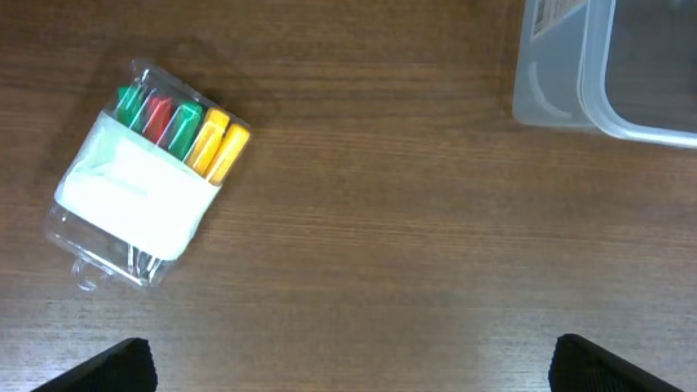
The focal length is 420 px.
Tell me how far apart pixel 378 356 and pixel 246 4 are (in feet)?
0.727

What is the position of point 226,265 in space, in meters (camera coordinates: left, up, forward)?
(0.073, -0.042, 0.252)

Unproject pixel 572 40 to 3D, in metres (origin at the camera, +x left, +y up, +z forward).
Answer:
(-0.097, 0.067, 0.181)

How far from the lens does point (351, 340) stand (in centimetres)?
25.8

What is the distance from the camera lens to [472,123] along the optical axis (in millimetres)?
246

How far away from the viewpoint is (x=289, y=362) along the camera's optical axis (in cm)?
25.9

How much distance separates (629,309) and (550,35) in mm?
177

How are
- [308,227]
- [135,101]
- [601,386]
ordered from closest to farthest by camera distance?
[601,386] → [135,101] → [308,227]

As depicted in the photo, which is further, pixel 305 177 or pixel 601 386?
pixel 305 177

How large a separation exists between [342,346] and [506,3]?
0.224 metres

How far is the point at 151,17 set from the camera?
239 millimetres

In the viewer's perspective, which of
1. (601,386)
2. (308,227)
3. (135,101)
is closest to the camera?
(601,386)

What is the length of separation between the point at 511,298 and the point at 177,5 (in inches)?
10.24

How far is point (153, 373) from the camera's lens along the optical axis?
0.318 ft

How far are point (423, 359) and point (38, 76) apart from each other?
28.1 centimetres

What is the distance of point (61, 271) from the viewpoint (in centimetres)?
25.1

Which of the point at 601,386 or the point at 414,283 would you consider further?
the point at 414,283

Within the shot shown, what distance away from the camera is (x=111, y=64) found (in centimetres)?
24.1

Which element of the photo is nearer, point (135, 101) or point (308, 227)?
point (135, 101)

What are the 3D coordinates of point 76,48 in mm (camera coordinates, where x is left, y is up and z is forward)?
(153, 83, 240)

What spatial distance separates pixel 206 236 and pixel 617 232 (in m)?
0.250

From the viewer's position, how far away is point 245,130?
23.3 centimetres

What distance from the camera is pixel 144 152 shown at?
0.709 feet
